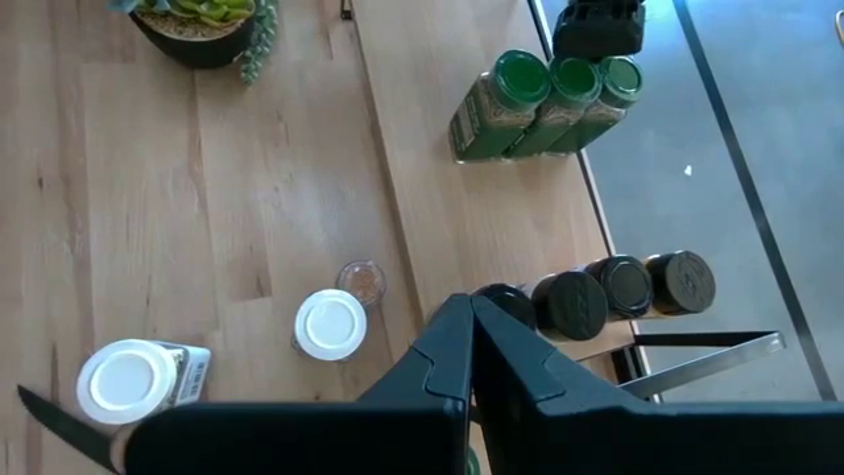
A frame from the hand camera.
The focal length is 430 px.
In a horizontally flipped copy of this photo, is the white-capped jar seen at (x=141, y=376) to the left or right of the green-capped spice jar seen at (x=493, y=116)?
Answer: right
A horizontal scan of the image sees the white-capped jar seen at (x=141, y=376) before the green-capped spice jar seen at (x=493, y=116). At which edge, right or left, does the scan finish?
Answer: right
After a quarter turn clockwise of the image, which of the white-capped jar seen at (x=141, y=376) or the green cap seen at (x=520, y=85) lies closer to the left edge?
Answer: the white-capped jar
